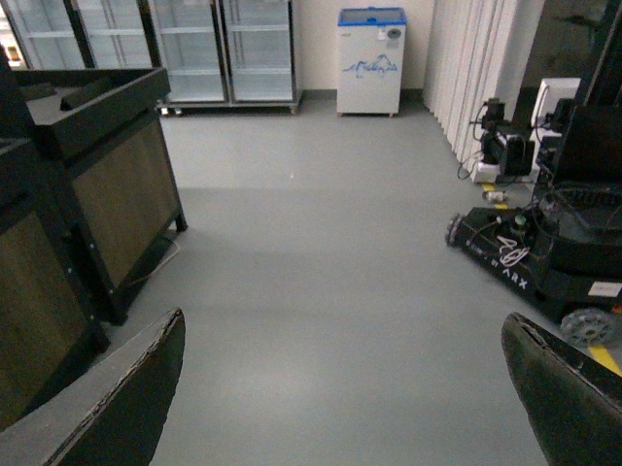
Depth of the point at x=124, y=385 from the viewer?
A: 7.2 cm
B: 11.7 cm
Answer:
A
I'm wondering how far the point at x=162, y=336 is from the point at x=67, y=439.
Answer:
2.8 cm
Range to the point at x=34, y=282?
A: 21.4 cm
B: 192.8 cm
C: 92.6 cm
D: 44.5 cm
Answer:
C
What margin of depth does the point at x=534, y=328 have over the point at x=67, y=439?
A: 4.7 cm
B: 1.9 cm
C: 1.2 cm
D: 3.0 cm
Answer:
D
